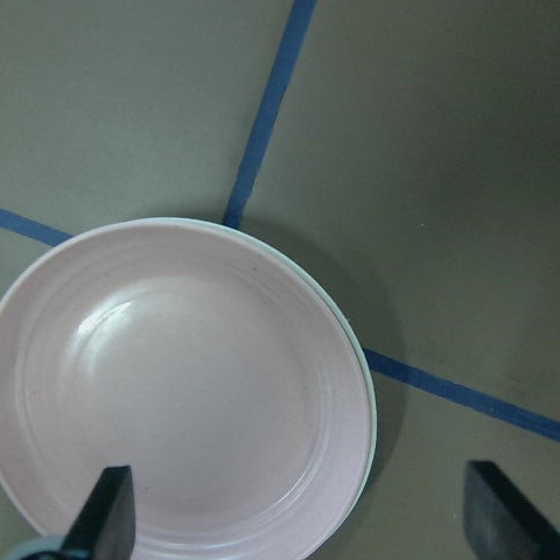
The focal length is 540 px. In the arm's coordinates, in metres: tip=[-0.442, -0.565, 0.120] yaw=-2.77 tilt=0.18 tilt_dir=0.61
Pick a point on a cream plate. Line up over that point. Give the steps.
Cream plate: at (165, 347)
Spot straight below the gripper: (318, 362)
Error right in the picture ~ -0.082 m
Error up in the picture ~ 0.003 m
Picture right, in the arm's axes = (cos(yaw), sin(yaw)) = (cos(-2.77), sin(-2.77)) = (-0.932, -0.363)
Picture up, in the arm's axes = (-sin(yaw), cos(yaw)) = (0.363, -0.932)
Move = error right * picture right + error up * picture up = -0.082 * (-0.932, -0.363) + 0.003 * (0.363, -0.932) = (0.078, 0.027) m
Target = tip + move = (-0.442, -0.565) + (0.078, 0.027) = (-0.364, -0.538) m
Distance to move = sqrt(0.078**2 + 0.027**2) = 0.083 m
Already lined up (within 0.02 m)? 0.083 >= 0.02, so no
